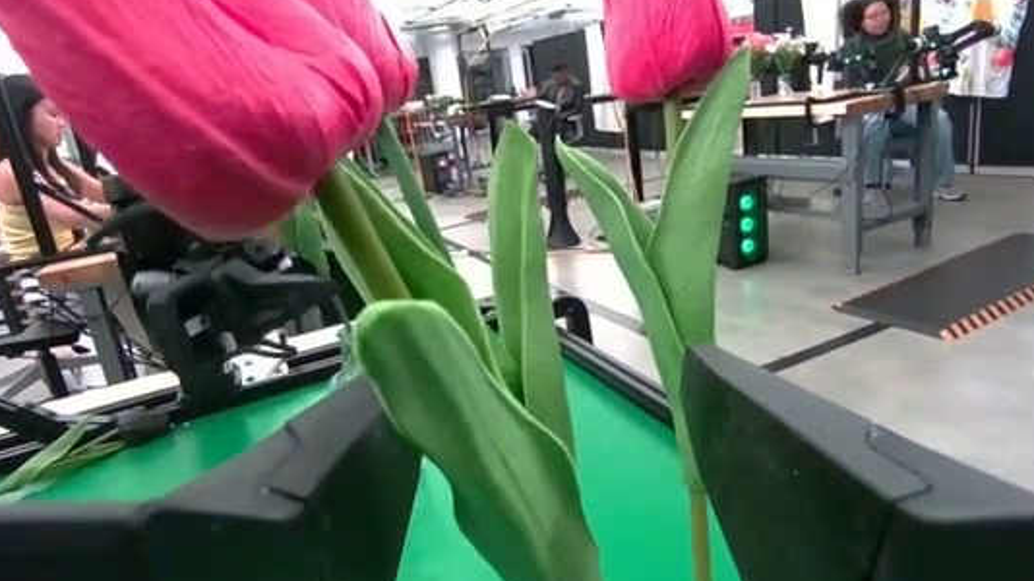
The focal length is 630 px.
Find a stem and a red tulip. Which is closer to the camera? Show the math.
Stem: pixel (345, 215), depth ≈ 8.1 cm
Red tulip: pixel (669, 24), depth ≈ 15.6 cm
Compare the depths: 8.1 < 15.6
Closer to the camera: stem
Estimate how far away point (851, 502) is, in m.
0.064
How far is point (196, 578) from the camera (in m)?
0.039
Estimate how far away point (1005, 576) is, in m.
0.048
